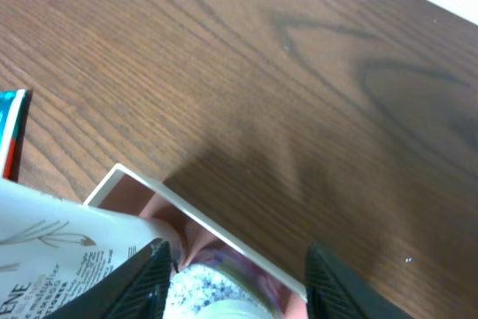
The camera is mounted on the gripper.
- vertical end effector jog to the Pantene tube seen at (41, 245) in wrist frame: up by 2.1cm
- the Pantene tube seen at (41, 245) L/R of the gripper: left
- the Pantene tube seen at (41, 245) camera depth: 7.2cm
